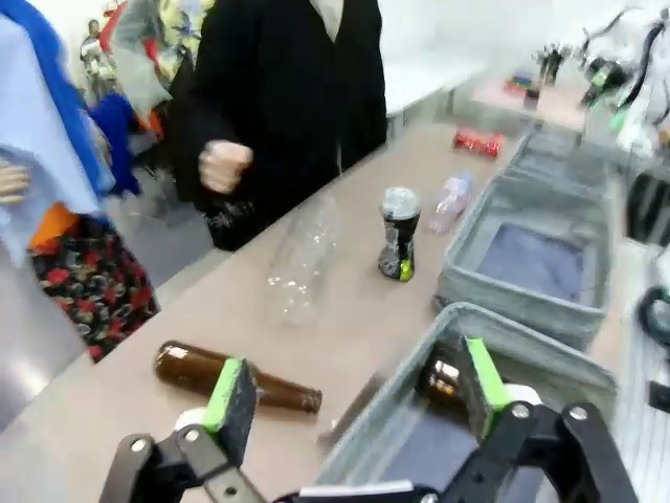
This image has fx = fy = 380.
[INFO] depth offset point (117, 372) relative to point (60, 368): -90.8 cm
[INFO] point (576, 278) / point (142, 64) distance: 125.7 cm
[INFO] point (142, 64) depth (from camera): 97.3 cm
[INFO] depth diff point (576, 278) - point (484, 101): -113.1 cm
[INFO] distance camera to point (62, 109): 57.6 cm
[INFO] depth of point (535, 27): 239.4 cm
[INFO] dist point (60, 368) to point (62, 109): 129.3 cm
